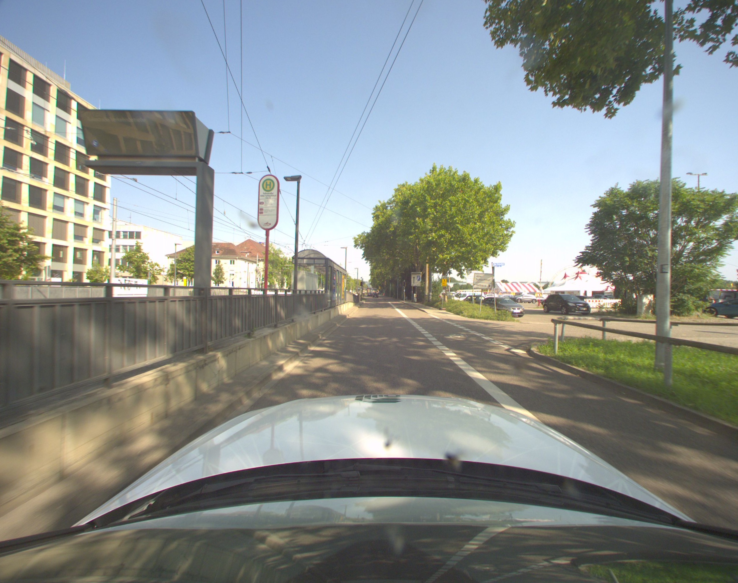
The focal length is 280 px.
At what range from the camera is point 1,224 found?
2158 centimetres

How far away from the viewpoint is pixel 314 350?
6.87 meters

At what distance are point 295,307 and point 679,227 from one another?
79.0ft

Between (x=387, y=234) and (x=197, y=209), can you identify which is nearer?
(x=197, y=209)

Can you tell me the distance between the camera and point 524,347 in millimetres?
7359

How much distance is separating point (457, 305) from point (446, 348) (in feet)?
49.1

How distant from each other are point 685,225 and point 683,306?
213 inches

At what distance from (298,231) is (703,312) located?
1054 inches

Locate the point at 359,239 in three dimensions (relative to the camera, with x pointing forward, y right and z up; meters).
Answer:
(41.77, -2.22, 7.55)

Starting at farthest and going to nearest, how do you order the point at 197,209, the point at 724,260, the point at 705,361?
the point at 724,260 > the point at 705,361 > the point at 197,209

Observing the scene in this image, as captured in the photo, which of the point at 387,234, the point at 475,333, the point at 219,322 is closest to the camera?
the point at 219,322

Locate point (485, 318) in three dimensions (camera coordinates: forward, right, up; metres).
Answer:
(17.24, 6.97, -1.76)

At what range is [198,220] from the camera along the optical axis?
409cm

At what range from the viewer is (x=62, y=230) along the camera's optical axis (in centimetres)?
4129

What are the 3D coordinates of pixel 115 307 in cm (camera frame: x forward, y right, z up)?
(1379, -1293, -88)

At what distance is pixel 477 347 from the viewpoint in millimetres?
7194

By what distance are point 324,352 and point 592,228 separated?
82.1ft

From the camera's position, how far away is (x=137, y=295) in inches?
772

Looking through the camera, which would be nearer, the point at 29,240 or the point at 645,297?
the point at 645,297

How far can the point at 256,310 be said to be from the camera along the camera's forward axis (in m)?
5.68

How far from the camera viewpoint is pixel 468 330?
10.4m

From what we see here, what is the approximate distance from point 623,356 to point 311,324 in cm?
843

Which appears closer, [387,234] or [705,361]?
[705,361]
